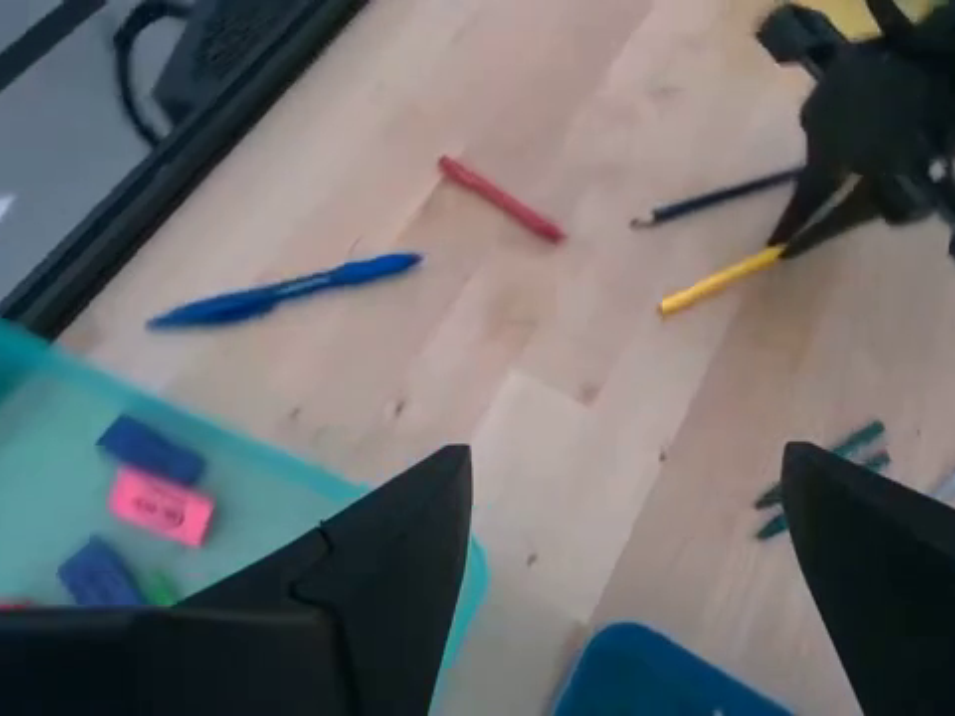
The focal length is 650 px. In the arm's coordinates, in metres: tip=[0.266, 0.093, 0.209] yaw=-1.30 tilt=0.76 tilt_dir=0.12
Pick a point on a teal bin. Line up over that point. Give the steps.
Teal bin: pixel (10, 458)
Where the gripper would land: (531, 579)
Error right in the image: about -0.246 m
Error up in the image: about 0.051 m
Image right, in the arm's axes = (cos(yaw), sin(yaw)) = (cos(-1.30), sin(-1.30)) = (0.267, -0.964)
Image up, in the arm's axes = (-sin(yaw), cos(yaw)) = (0.964, 0.267)
Move = error right * image right + error up * image up = -0.246 * (0.267, -0.964) + 0.051 * (0.964, 0.267) = (-0.017, 0.251) m
Goal = tip + move = (0.266, 0.093) + (-0.017, 0.251) = (0.249, 0.344) m
Distance to move = sqrt((-0.017)^2 + 0.251^2) = 0.252 m
Lined up already (within 0.02 m)? 0.252 >= 0.02, so no
